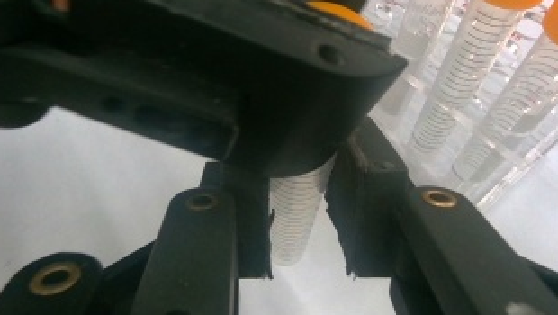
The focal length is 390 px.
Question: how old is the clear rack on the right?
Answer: can't tell from the photo

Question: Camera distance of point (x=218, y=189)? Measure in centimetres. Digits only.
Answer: 8.6

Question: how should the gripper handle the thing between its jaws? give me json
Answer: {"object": "clear plastic tube", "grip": "gentle but firm, on the sides", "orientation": "keep upright", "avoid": "squeezing too hard or bumping the rack"}

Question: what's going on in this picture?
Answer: a black robotic gripper is around a clear plastic tube above a pale surface, with more orange-capped tubes in a clear rack nearby.

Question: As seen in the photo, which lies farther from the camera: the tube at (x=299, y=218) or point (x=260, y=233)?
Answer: tube at (x=299, y=218)

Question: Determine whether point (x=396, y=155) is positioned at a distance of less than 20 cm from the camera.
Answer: yes

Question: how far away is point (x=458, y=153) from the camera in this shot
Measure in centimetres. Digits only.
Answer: 16.4

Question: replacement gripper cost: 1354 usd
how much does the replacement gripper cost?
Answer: the replacement gripper costs 1354 usd.

